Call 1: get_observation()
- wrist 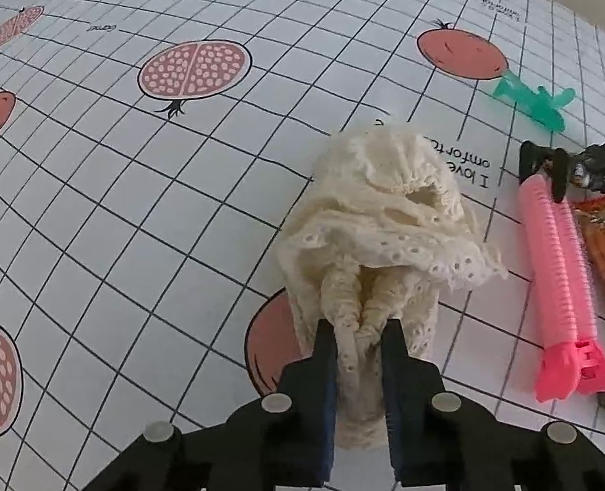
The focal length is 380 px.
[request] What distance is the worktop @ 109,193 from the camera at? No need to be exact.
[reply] 7 inches or so.
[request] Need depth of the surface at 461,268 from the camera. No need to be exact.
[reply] Around 4 inches.
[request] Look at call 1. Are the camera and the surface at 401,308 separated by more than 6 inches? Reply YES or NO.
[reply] NO.
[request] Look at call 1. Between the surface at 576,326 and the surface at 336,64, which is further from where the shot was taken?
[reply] My answer is the surface at 336,64.
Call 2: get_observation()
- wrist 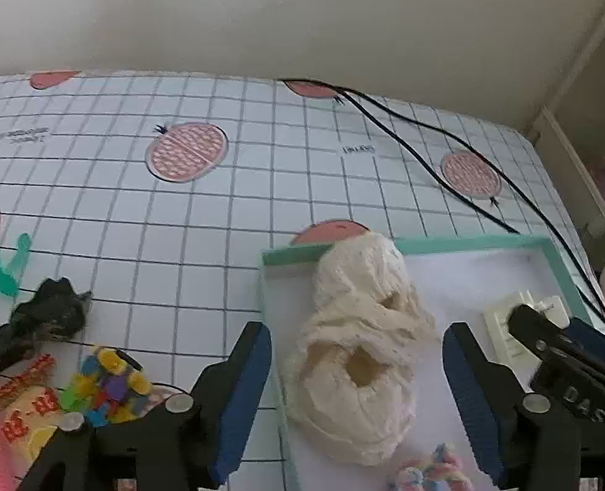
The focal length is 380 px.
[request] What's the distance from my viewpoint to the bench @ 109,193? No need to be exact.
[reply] It's 10 inches away.
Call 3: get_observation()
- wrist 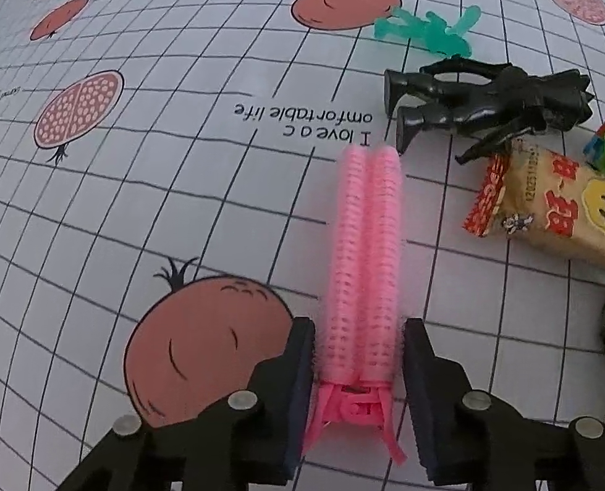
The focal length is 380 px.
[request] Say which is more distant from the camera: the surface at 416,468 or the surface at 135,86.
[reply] My answer is the surface at 135,86.
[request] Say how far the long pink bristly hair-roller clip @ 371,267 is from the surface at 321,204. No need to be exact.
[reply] Around 2 inches, point to point.
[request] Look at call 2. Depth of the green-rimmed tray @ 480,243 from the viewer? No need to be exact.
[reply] That's 10 inches.
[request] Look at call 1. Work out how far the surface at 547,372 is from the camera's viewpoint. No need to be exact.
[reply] It's roughly 5 inches from the lens.
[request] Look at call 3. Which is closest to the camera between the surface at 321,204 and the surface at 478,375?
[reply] The surface at 478,375 is closer to the camera.
